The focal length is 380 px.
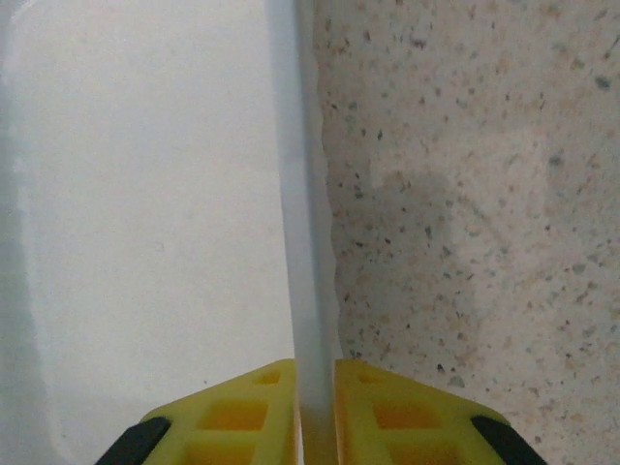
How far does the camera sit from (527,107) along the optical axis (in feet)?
0.396

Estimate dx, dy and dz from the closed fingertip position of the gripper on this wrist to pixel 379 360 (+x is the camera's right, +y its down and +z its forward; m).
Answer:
(0.023, 0.011, 0.046)

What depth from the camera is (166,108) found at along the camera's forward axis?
145mm

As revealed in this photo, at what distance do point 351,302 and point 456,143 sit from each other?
6.6 centimetres

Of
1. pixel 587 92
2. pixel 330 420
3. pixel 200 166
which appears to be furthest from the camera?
pixel 200 166

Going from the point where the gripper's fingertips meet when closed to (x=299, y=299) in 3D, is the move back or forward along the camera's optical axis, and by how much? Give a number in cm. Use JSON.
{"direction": "back", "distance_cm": 2.0}

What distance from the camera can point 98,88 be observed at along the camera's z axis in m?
0.151

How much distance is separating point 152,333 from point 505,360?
135 mm

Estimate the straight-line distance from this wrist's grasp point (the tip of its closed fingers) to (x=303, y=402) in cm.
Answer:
2.1

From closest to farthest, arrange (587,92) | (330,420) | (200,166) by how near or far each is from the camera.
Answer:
1. (330,420)
2. (587,92)
3. (200,166)

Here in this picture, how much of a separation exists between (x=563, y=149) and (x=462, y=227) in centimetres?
3.9

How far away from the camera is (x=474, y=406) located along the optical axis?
6.6cm

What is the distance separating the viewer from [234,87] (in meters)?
0.137

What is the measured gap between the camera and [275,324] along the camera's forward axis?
5.61 inches

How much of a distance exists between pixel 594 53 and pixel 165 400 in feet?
0.649

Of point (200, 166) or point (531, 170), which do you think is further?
point (200, 166)

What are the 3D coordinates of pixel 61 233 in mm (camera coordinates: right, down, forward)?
(-107, -1, 162)

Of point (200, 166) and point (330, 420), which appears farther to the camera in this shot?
point (200, 166)

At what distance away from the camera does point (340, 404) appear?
0.236ft

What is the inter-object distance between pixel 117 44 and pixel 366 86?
99mm

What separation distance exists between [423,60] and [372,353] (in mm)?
104

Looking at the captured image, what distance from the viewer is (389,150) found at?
0.132 metres

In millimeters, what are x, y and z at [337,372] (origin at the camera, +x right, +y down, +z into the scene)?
(6, 29, 82)

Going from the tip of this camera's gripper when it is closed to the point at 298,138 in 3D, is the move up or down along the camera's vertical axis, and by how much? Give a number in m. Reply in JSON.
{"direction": "up", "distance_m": 0.053}

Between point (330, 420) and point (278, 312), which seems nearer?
point (330, 420)

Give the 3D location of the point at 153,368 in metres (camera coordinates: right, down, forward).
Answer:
(-0.066, 0.055, 0.157)

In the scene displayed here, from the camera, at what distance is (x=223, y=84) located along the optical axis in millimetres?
138
